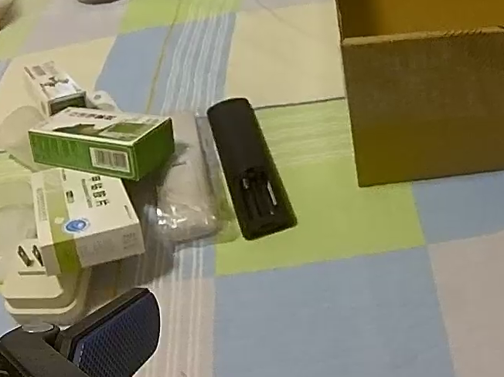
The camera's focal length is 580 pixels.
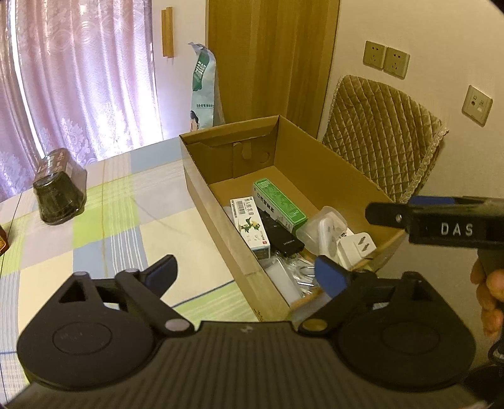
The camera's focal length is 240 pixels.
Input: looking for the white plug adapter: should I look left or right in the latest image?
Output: Right
